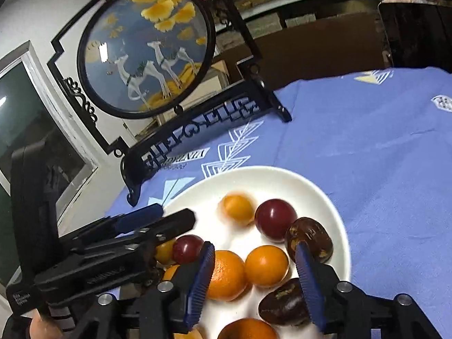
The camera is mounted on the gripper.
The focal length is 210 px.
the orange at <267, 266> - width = 1.4 inches
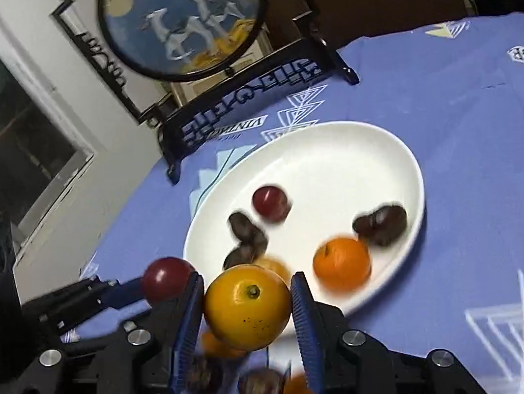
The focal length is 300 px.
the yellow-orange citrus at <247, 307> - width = 1.4 inches
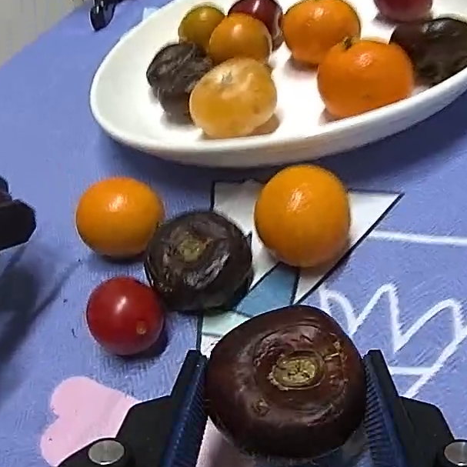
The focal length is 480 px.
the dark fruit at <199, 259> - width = 1.6 inches
